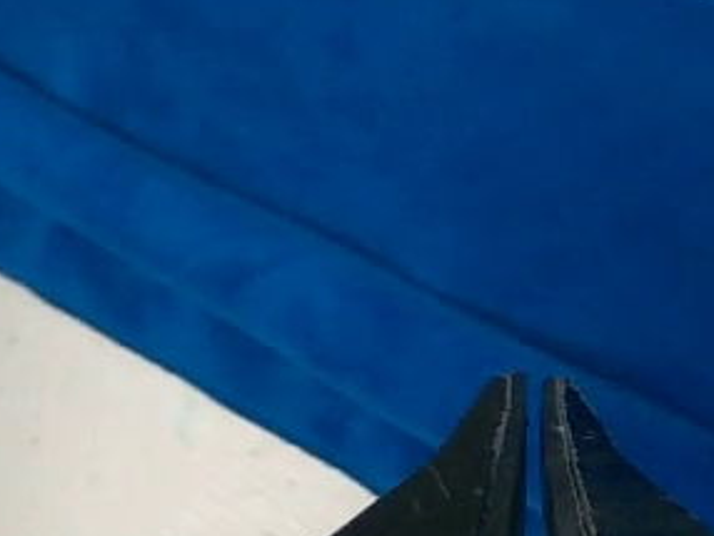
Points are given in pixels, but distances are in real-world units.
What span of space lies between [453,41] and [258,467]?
12.8 centimetres

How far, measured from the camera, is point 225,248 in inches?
10.66

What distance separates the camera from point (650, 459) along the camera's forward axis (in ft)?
0.694

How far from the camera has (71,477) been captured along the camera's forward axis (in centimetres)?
31.8

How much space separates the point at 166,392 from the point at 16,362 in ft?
0.198

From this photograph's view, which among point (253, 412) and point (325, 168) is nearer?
point (325, 168)

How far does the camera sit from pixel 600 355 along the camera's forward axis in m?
0.218

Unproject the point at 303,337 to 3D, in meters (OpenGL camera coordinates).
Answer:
(-0.013, -0.018, -0.257)

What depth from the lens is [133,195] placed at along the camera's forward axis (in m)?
0.288

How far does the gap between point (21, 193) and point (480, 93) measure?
0.481ft

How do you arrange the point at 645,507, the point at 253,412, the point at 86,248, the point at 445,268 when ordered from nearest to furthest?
the point at 645,507
the point at 445,268
the point at 253,412
the point at 86,248

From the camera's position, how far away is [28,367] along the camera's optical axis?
324mm

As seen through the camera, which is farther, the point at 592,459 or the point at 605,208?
the point at 605,208

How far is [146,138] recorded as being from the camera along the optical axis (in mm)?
287

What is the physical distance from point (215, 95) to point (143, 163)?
3.1cm

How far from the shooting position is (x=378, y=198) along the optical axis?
24.5 centimetres

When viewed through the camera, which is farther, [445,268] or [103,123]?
[103,123]

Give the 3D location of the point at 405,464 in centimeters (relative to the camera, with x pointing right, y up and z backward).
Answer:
(1.3, -5.0, -25.0)

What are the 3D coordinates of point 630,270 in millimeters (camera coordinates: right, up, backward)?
(60, -1, -212)

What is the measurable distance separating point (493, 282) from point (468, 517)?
0.144 m

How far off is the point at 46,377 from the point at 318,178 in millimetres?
120

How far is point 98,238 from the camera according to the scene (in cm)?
29.4

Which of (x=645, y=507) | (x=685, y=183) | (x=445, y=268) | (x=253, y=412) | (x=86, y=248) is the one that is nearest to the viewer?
(x=645, y=507)
